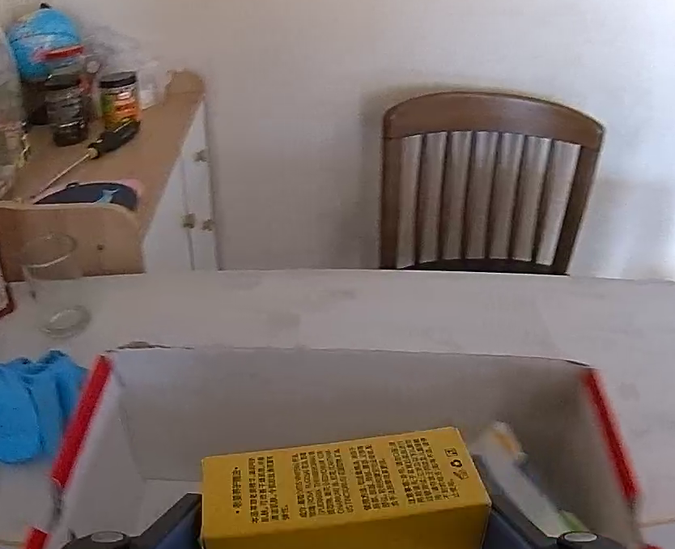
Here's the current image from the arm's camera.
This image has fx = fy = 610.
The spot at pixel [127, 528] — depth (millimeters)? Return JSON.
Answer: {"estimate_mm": 332}
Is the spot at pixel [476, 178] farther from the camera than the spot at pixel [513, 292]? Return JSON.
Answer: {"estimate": true}
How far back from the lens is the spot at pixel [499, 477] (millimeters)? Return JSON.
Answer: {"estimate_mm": 305}
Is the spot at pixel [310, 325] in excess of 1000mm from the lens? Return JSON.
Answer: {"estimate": false}
